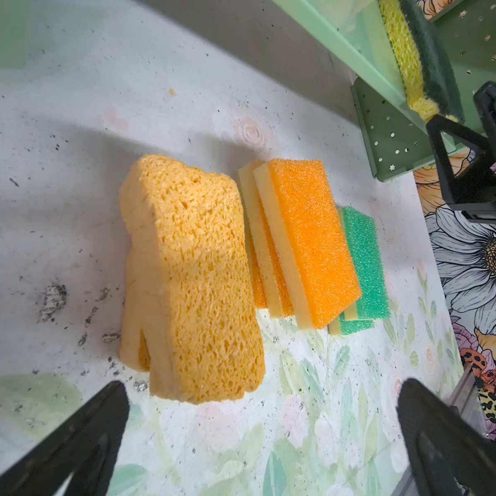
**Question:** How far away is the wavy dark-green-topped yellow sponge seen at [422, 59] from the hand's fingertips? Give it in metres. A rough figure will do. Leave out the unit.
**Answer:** 0.28

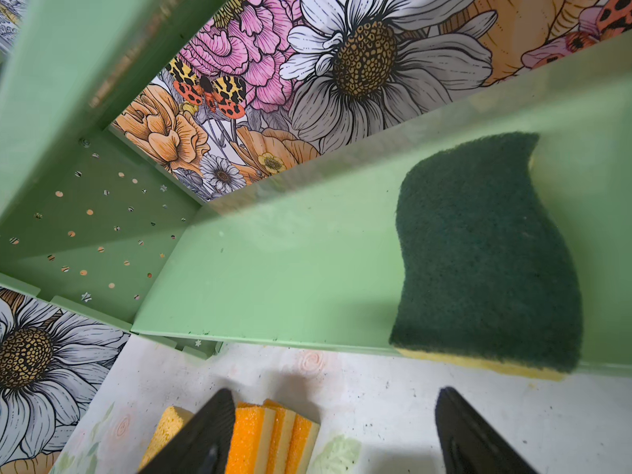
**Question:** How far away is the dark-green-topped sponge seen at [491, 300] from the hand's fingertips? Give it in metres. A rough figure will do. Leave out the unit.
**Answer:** 0.07

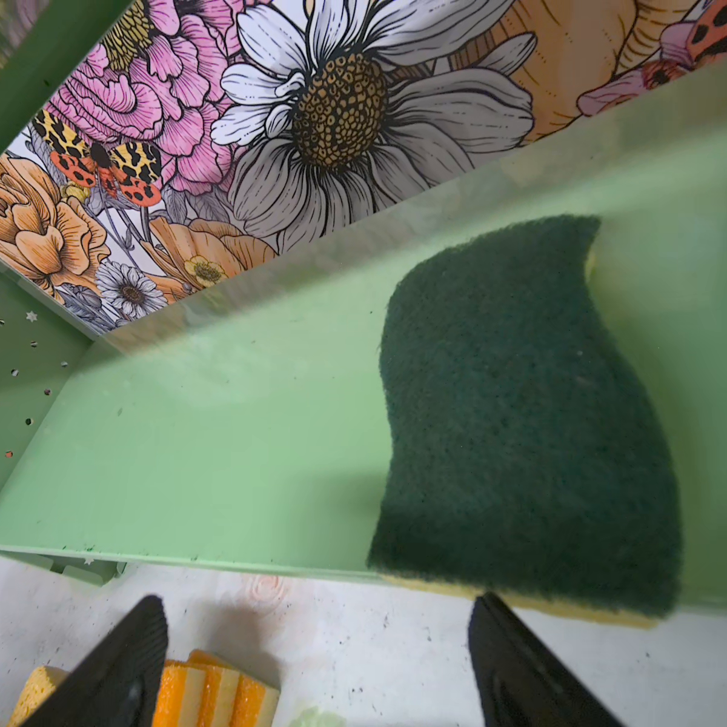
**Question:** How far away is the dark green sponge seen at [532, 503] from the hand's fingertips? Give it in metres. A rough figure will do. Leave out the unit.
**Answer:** 0.06

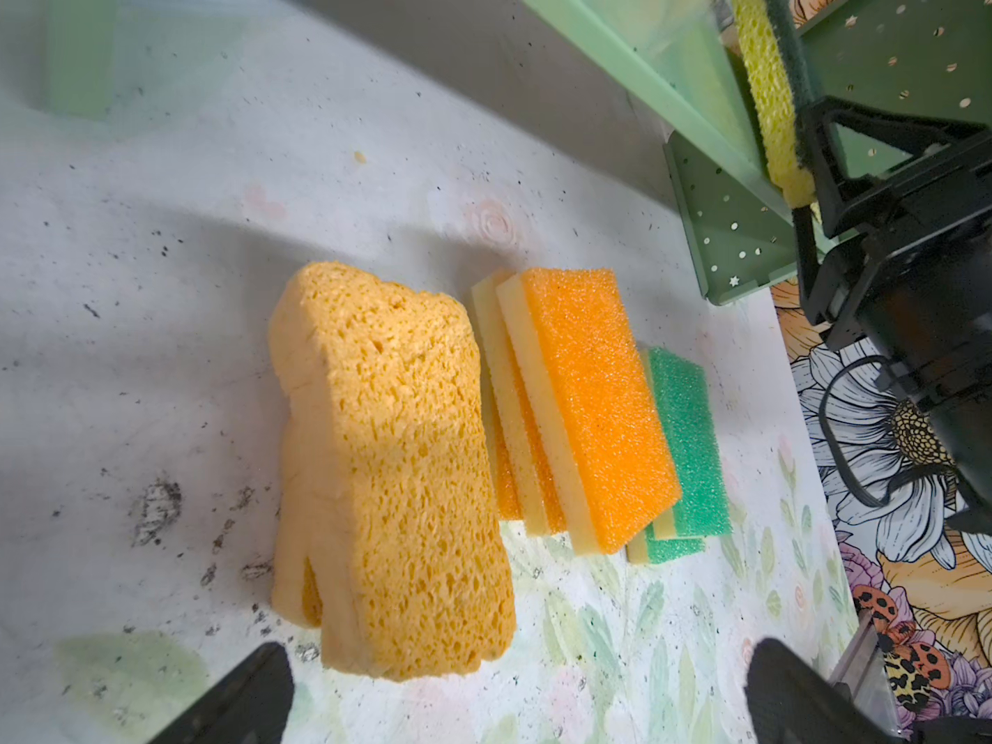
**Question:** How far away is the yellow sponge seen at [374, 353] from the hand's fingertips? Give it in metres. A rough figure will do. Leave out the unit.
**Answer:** 0.09

